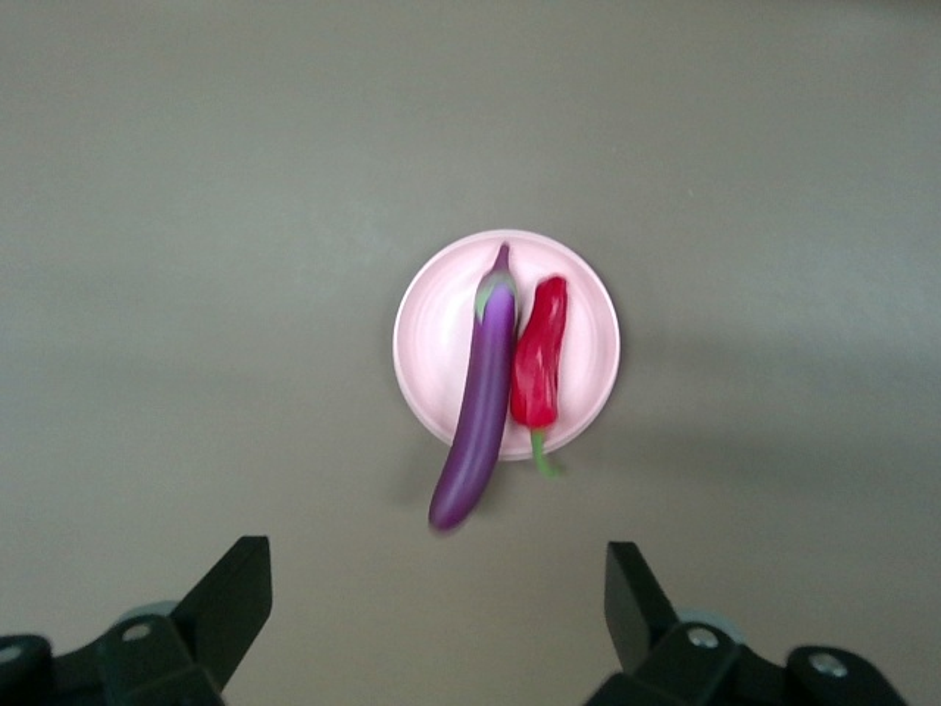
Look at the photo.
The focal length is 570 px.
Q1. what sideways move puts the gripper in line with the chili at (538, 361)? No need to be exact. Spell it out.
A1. right six centimetres

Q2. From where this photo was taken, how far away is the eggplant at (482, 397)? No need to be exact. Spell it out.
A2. forty-seven centimetres

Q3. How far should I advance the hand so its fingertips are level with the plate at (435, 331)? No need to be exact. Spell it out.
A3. thirty-six centimetres

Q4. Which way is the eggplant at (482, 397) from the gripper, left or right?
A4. right

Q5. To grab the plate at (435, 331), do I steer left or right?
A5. left

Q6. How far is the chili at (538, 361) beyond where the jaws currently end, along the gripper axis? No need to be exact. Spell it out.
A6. thirty-two centimetres

